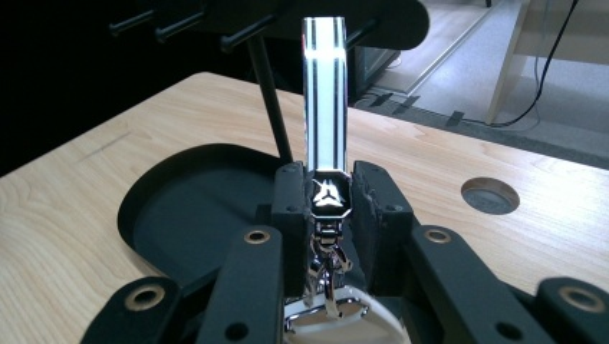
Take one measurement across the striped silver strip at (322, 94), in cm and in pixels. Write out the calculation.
Physical size ~ 1.3 cm
Opposite edges: (305, 95), (345, 94)
Size in the image = sqrt((345 - 305)**2 + (95 - 94)**2) = 40 px
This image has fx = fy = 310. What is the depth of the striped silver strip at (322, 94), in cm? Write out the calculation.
Distance = focal length * physical size / size in the image = 310 * 1.3 / 40 = 10.1 cm
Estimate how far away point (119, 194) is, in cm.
37.4
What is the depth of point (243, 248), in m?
0.07
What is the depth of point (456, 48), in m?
2.04
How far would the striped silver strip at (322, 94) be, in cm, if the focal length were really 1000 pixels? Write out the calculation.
Distance = focal length * physical size / size in the image = 1000 * 1.3 / 40 = 32.5 cm
